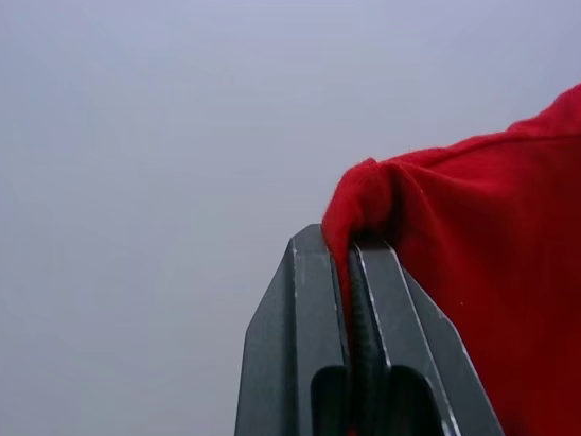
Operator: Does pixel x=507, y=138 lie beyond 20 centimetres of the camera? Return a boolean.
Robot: False
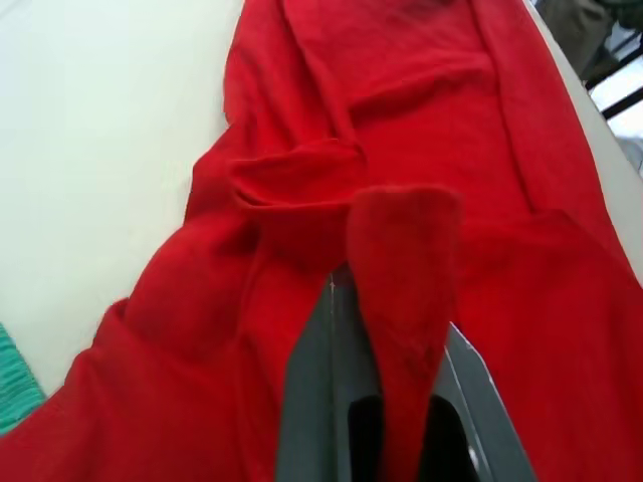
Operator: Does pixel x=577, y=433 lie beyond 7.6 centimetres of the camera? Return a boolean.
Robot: True
